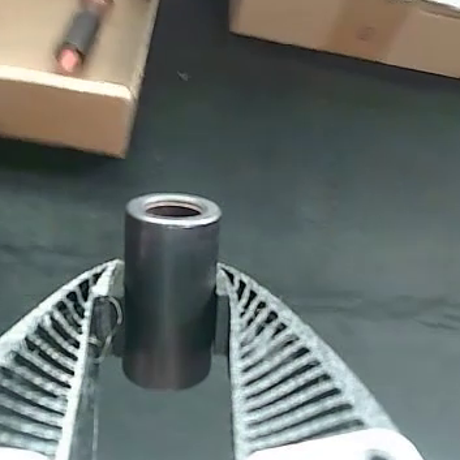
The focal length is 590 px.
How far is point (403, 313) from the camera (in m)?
0.278
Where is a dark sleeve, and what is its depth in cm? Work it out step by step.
Location: (172, 270)
Endpoints: (124, 287), (218, 296)
Apparent size = sqrt((218 - 124)^2 + (296 - 287)^2) = 94 px
True size: about 1.9 cm
Distance from the camera = focal length * true size / apparent size = 590 * 1.9 / 94 = 11.9 cm
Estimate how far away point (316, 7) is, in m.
0.379
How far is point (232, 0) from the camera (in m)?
0.419
